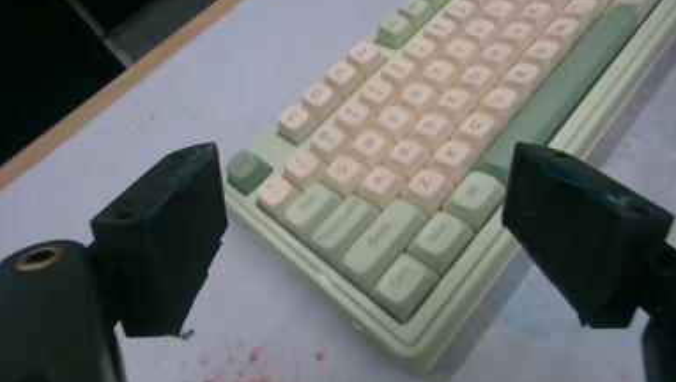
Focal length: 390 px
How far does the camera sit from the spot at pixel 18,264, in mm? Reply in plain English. The depth of the spot at pixel 18,264 is 67 mm.
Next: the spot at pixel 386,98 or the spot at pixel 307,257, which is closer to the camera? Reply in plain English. Depth-wise, of the spot at pixel 386,98 and the spot at pixel 307,257, the nearer is the spot at pixel 307,257.
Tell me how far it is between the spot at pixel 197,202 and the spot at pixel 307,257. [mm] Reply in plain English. Going straight from the spot at pixel 197,202 to the spot at pixel 307,257 covers 85 mm.
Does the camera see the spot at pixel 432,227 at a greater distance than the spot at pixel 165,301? yes
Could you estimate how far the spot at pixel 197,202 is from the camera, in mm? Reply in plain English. From the lens, the spot at pixel 197,202 is about 89 mm away.
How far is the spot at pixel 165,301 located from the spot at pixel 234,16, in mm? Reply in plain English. Between the spot at pixel 165,301 and the spot at pixel 234,16, the distance is 392 mm.
